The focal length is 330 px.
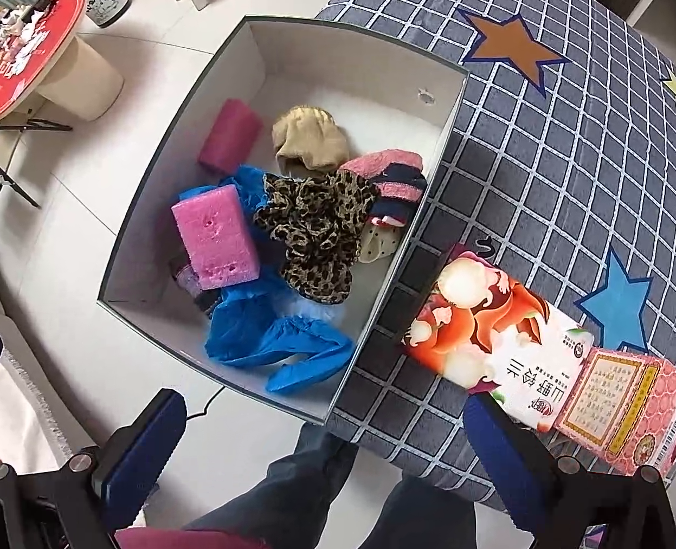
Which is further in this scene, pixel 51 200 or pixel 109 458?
pixel 51 200

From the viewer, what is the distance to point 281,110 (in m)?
0.290

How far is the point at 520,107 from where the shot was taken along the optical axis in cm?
28.2

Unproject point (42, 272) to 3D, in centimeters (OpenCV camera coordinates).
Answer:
(-116.2, -3.1, 93.5)

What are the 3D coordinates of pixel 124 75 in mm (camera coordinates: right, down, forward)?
(-859, -843, 988)

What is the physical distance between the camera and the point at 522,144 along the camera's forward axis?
0.279 m

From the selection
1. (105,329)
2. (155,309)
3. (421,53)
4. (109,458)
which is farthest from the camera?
(105,329)

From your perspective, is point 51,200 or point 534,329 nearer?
point 534,329

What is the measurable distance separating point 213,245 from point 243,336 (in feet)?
0.224

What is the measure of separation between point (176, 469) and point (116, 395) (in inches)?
12.45

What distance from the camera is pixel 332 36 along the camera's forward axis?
8.72 inches

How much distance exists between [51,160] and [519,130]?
5.294 ft

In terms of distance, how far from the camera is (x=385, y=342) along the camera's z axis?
276 mm

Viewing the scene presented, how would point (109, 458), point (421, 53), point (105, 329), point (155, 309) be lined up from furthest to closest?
point (105, 329) → point (155, 309) → point (421, 53) → point (109, 458)

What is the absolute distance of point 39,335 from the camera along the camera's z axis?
2.994ft

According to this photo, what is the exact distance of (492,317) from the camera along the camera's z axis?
8.26 inches

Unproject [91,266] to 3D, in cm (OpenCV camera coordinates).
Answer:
(-83.3, -3.9, 90.9)

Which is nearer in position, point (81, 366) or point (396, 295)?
point (396, 295)

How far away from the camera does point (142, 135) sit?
37.18 inches

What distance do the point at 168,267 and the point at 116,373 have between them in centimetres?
88.6

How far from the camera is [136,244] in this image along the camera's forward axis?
0.226m

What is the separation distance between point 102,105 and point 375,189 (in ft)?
4.463

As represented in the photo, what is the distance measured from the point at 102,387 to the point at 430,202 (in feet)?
3.758
